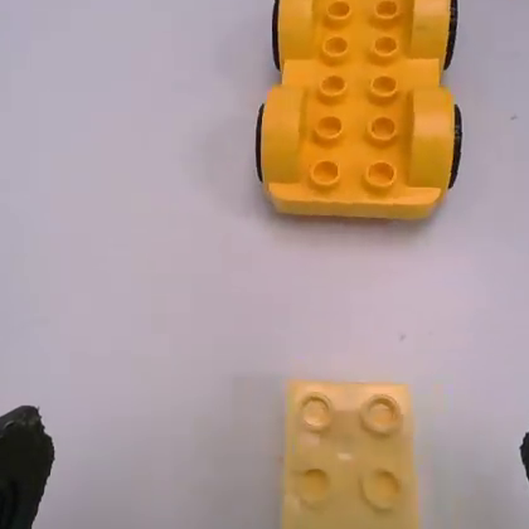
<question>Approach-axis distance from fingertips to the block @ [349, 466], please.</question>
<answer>1.4 centimetres</answer>
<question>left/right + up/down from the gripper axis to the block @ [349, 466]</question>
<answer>1.6 centimetres to the right; 2.5 centimetres down</answer>
